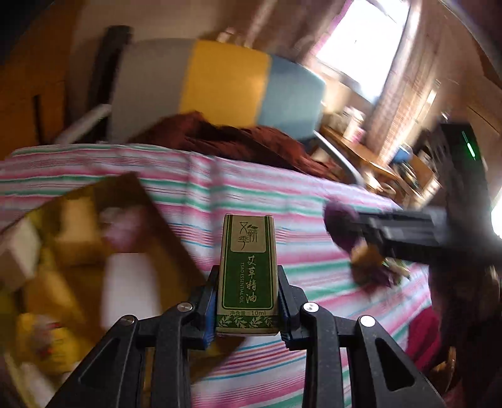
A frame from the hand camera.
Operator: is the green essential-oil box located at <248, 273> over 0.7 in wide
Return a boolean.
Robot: true
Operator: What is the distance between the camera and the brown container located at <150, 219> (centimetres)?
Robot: about 24.0 cm
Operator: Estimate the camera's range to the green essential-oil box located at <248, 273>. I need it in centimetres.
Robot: about 9.7 cm
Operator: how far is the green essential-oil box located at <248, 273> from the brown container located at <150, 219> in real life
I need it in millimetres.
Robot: about 197 mm
